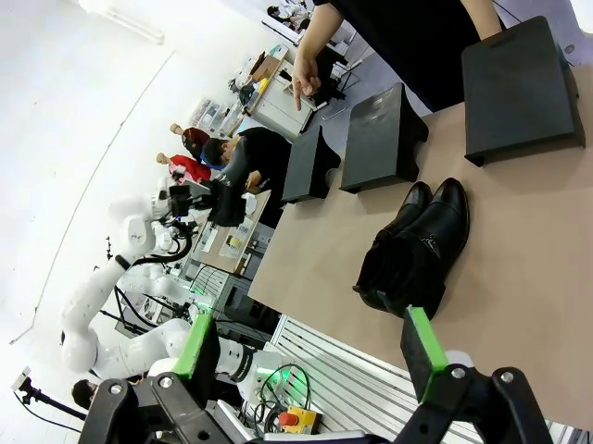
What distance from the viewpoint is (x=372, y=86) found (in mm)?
3418

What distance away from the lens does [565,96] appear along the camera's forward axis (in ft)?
1.16

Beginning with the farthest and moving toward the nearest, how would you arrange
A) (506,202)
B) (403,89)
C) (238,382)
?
(238,382), (403,89), (506,202)

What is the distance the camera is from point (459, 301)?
48.6 cm

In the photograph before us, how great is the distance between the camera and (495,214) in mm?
495

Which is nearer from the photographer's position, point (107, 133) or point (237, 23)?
point (107, 133)

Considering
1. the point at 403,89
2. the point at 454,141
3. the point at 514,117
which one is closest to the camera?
the point at 514,117

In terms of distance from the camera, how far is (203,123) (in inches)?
208.32

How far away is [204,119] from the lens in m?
5.28

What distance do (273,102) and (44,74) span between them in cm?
389.5

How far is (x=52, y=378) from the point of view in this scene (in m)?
3.28

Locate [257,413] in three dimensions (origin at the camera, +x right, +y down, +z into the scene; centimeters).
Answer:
(-13.5, 61.8, 100.8)

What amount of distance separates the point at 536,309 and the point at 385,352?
28.4 cm

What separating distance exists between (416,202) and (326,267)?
1.104 feet

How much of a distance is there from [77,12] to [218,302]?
5789 millimetres

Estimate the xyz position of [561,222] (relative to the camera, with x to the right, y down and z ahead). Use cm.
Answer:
(37.8, -0.9, 37.5)

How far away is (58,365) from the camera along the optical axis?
358.0 centimetres

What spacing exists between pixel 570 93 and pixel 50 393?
16.392 ft

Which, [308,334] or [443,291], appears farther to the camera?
[308,334]

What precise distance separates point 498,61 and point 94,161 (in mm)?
5353

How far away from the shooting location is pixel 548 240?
1.267ft

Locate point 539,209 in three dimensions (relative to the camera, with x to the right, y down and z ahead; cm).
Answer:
(36.9, -3.0, 41.9)

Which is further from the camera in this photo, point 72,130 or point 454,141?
point 72,130
